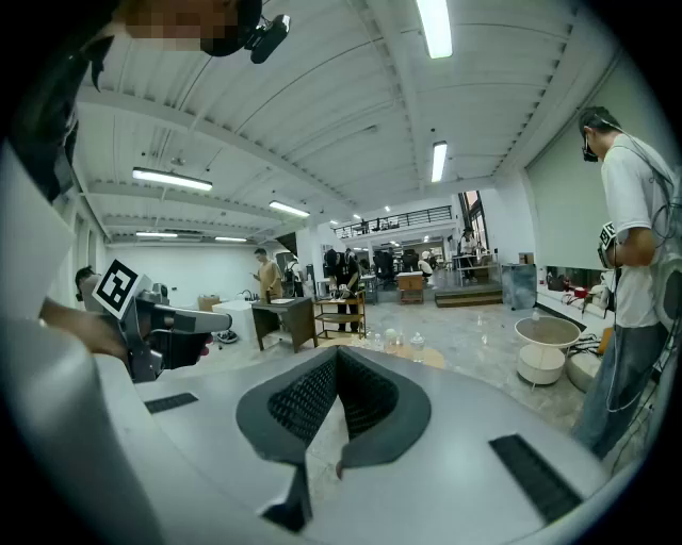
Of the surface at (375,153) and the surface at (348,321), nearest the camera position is the surface at (348,321).
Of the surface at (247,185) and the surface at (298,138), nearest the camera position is the surface at (298,138).
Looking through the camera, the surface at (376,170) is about 277 cm away.
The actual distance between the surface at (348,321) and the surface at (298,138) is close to 247 cm.
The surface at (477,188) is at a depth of 283 cm.
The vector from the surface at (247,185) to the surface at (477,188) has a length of 499 cm.
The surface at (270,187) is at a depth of 291 cm.
